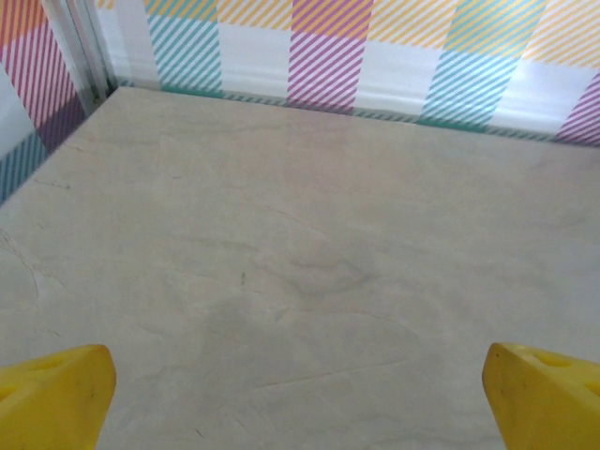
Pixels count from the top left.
How far is the spot at (x=563, y=206) from me, looking through this camera (millimetres)? No need to be exact.
~363 millimeters
What's the distance to the spot at (x=80, y=283) from the camera position (millimetres)? No need to be exact.
~270 millimeters
What's the z-distance of the spot at (x=112, y=187) from the camera (millimetres)? No need to be exact.
~340 millimeters
Please identify which of the spot at (x=136, y=82) and the spot at (x=142, y=172) is nearest the camera.
The spot at (x=142, y=172)
Verify: the spot at (x=114, y=329) has smaller depth from the camera than the spot at (x=172, y=106).
Yep
Estimate the distance that separates the spot at (x=114, y=329) and the spot at (x=172, y=106). Answer in millimetres. No need to be exact.
~293 millimeters
